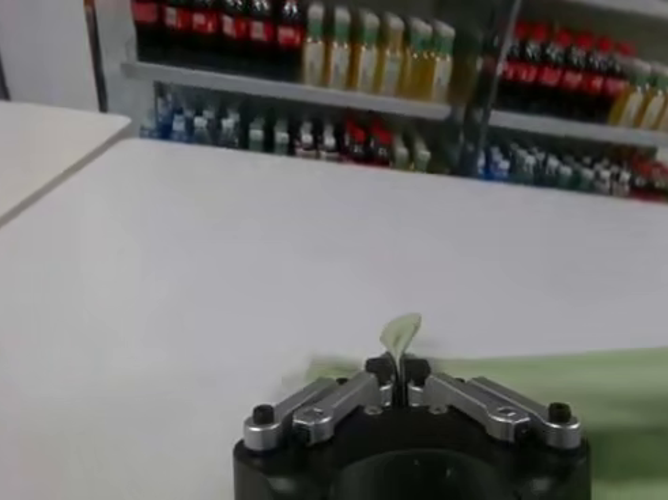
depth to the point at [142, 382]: 23.7 cm
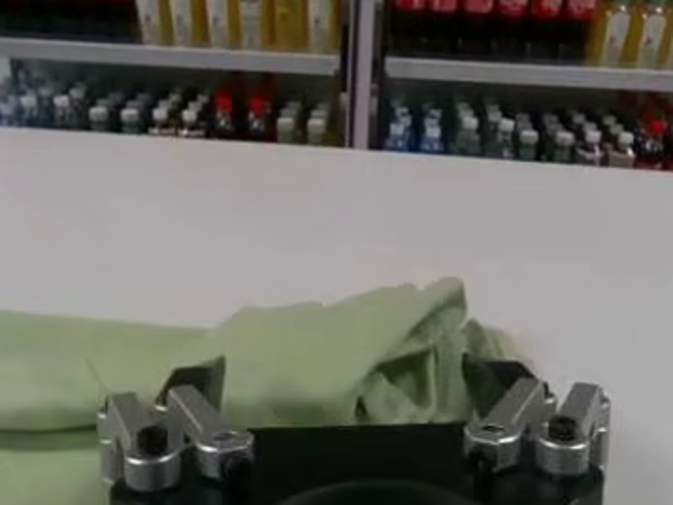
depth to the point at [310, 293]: 37.8 cm
